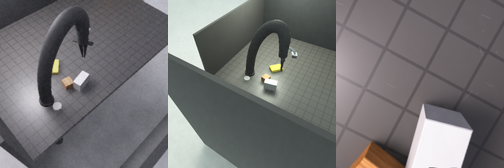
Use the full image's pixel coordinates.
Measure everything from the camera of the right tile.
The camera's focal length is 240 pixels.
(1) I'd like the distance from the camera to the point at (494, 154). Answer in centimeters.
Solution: 33.0 centimeters
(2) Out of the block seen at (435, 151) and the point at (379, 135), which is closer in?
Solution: The block seen at (435, 151)
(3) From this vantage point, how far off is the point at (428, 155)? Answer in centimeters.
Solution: 25.2 centimeters
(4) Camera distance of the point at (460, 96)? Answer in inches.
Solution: 12.5 inches
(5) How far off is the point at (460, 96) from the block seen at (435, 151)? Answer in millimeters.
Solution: 93 millimeters
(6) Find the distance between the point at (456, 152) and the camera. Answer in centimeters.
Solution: 25.2 centimeters
